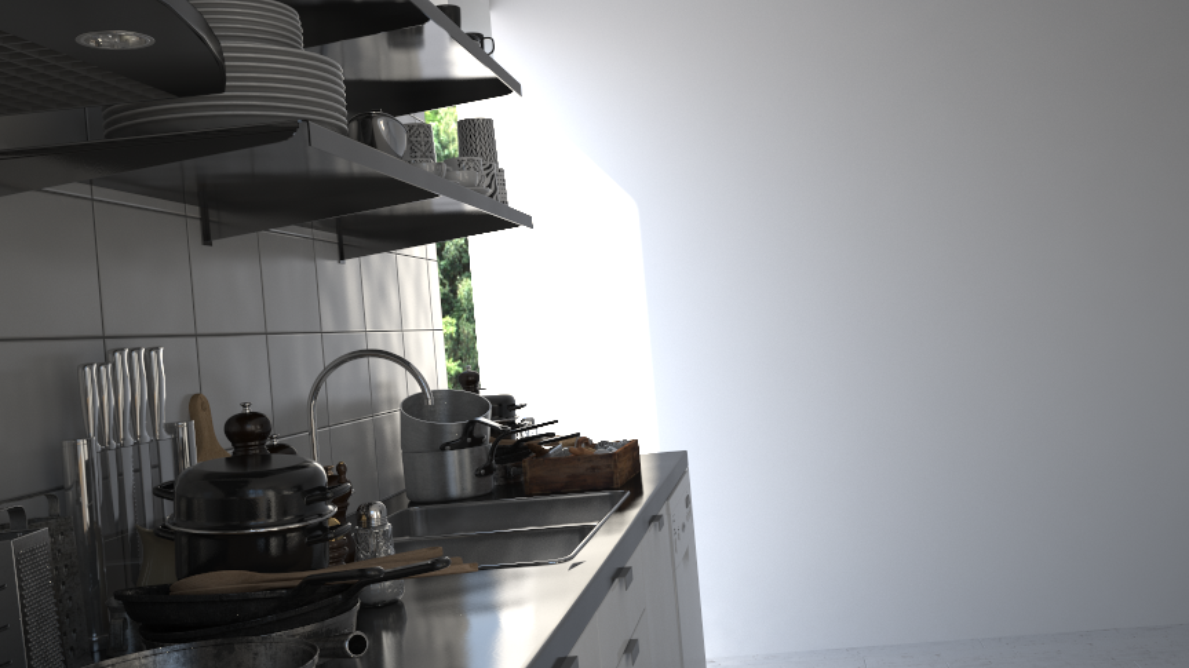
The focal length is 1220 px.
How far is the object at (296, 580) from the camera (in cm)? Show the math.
Endpoints: (170, 590), (475, 564)
Real span ≈ 33.9 cm
Span in the image = √((475 − 170)² + (590 − 564)²) = 306 px
Distance from the camera = focal length × real span ÷ span in the image = 1220 × 33.9 ÷ 306 = 135.2 cm
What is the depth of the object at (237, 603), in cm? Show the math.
Endpoints: (116, 593), (382, 571)
Real span ≈ 29.6 cm
Span in the image = √((382 − 116)² + (593 − 571)²) = 267 px
Distance from the camera = focal length × real span ÷ span in the image = 1220 × 29.6 ÷ 267 = 135.3 cm
